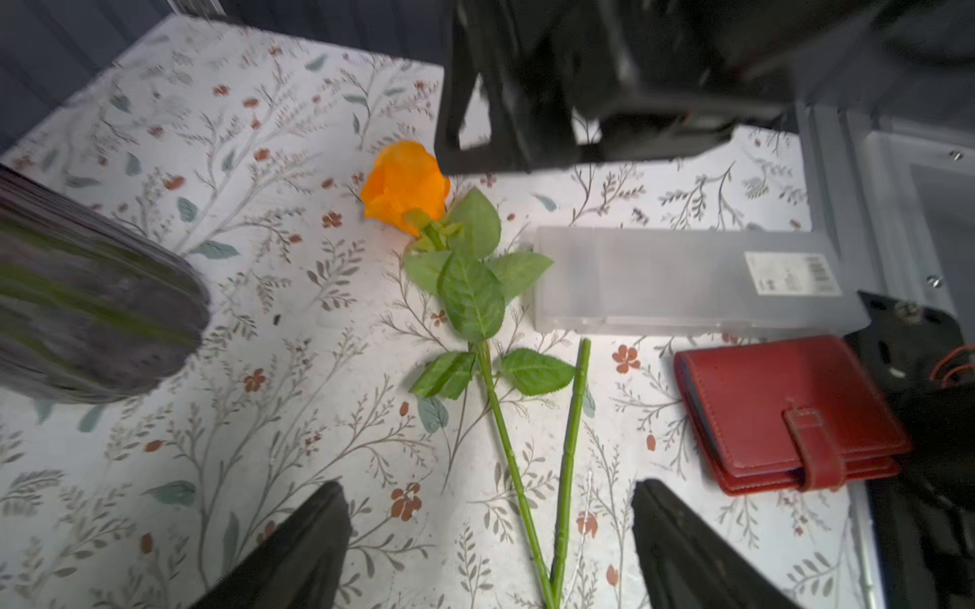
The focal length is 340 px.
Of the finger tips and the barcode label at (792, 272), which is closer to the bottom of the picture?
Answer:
The finger tips
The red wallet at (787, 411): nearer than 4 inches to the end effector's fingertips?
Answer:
No
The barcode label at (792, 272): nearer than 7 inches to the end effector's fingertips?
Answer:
No
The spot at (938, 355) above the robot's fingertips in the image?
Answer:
Yes
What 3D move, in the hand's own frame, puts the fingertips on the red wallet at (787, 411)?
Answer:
Right 6.6 inches, down 1.9 inches, forward 3.3 inches
